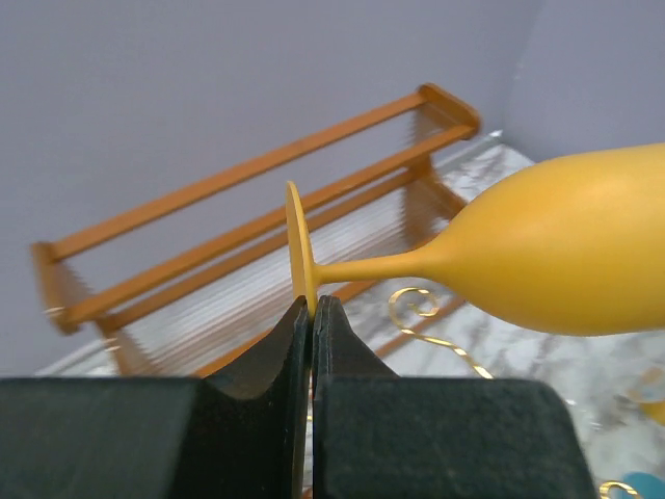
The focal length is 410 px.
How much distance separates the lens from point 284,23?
502 mm

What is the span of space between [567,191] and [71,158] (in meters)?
0.503

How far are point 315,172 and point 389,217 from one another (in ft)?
0.544

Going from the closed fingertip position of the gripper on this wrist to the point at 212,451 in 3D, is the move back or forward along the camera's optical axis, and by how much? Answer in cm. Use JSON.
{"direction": "back", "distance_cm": 11.2}

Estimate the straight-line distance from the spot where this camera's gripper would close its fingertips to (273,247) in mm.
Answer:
418

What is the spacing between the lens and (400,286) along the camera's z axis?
0.702 meters

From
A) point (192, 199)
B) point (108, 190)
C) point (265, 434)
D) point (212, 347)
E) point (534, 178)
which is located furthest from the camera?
point (212, 347)

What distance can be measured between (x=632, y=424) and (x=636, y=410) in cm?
2.4

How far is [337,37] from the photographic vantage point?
560 millimetres

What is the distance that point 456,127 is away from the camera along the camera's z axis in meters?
0.496

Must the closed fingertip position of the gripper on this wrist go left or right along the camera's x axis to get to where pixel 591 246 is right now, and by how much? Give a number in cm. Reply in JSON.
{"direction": "right", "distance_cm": 8.9}

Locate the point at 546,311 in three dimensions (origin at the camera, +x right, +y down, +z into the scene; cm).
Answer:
(7.4, 2.0, 14.2)

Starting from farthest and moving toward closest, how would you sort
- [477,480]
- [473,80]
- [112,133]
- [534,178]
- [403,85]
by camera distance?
[473,80] → [403,85] → [112,133] → [534,178] → [477,480]

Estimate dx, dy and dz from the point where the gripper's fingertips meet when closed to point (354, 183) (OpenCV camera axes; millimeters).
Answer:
(27, -95, 287)

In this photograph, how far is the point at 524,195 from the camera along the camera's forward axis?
0.143 meters

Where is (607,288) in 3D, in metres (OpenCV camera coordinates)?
(0.087, 0.011, 0.130)

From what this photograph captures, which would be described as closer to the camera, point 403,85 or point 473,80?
point 403,85

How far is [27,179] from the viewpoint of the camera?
1.456 feet

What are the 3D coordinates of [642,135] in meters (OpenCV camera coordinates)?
(0.558, -0.217, 0.733)

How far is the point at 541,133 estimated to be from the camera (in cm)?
89.9

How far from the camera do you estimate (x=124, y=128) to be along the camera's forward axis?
1.540ft

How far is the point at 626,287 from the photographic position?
0.422ft

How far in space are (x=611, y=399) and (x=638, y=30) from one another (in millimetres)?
593

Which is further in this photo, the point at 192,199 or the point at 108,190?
the point at 108,190

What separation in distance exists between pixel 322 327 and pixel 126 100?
456 mm

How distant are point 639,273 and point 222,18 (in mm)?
484
